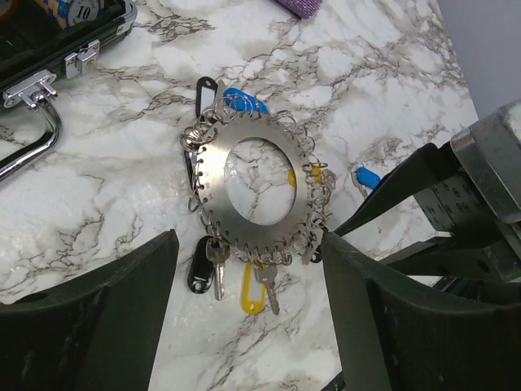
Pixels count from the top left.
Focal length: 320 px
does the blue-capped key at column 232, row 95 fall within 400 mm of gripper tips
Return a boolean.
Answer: true
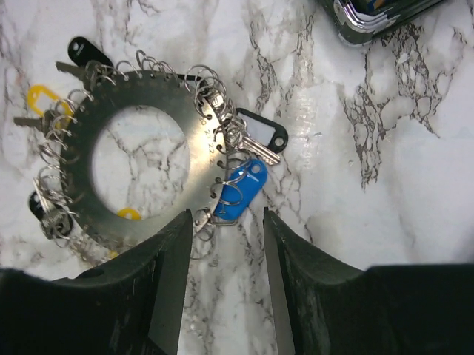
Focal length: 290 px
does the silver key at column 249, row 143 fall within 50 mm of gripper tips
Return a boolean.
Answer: false
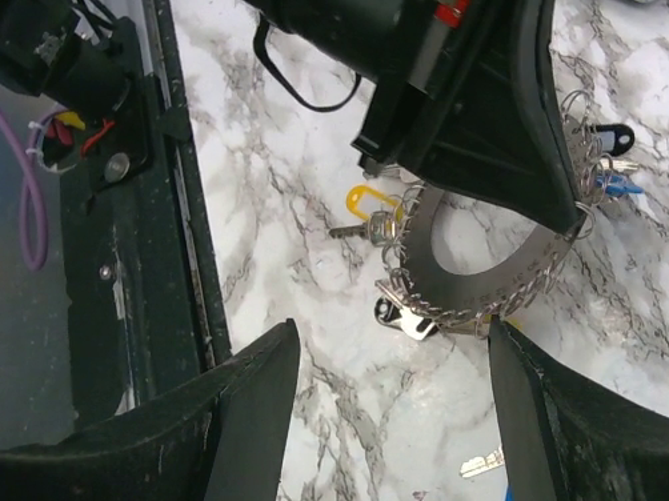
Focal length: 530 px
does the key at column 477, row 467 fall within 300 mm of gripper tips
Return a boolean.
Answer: true
